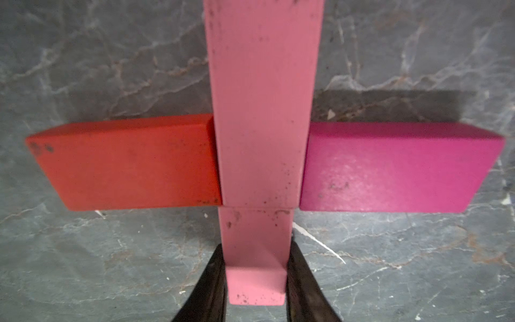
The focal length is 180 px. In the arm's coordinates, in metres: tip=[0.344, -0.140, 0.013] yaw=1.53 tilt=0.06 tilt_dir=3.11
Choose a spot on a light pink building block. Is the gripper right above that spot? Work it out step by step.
Light pink building block: pixel (256, 286)
Going straight down, the gripper lands at: (257, 255)
Gap right in the image ≈ 0.000 m
Gap up in the image ≈ -0.003 m
Image right, in the arm's axes = (cos(yaw), sin(yaw)) = (cos(1.53), sin(1.53)) = (0.041, 0.999)
Image up, in the arm's axes = (-sin(yaw), cos(yaw)) = (-0.999, 0.041)
Move = gap right · image right + gap up · image up = 0.000 · (0.041, 0.999) + (-0.003) · (-0.999, 0.041) = (0.003, 0.000) m
Goal = tip + move = (0.344, -0.140) + (0.003, 0.000) = (0.347, -0.140) m
Distance to move = √(0.003² + 0.000²) = 0.003 m
Lined up (within 0.02 m)? 0.003 < 0.02, so yes
